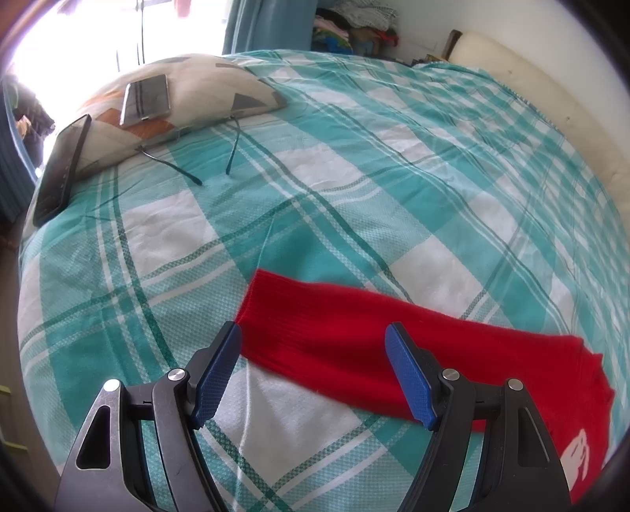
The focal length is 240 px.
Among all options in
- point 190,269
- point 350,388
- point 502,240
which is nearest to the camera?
point 350,388

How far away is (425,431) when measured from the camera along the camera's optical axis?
0.413ft

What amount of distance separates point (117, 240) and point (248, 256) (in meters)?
0.122

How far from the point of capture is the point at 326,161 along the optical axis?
26.1cm

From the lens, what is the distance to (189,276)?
16.3cm

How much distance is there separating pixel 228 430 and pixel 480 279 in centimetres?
24.9

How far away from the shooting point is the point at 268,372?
0.139 meters

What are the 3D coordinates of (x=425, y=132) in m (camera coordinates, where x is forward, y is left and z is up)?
(0.357, -0.204, 0.232)

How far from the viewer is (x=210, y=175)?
0.223 m

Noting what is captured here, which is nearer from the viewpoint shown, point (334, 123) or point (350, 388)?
point (350, 388)

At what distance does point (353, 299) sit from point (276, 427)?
103mm

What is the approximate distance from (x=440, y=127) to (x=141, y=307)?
0.581 m

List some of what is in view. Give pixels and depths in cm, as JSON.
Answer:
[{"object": "patterned pillow", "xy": [204, 91], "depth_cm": 27.3}, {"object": "phone", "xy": [145, 99], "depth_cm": 23.7}]

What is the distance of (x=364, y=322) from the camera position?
0.164 metres

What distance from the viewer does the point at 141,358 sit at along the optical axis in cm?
12.1

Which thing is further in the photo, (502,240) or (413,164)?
(413,164)

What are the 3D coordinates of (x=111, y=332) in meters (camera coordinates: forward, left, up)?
(0.122, 0.140, -0.049)

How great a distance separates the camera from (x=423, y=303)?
181 millimetres
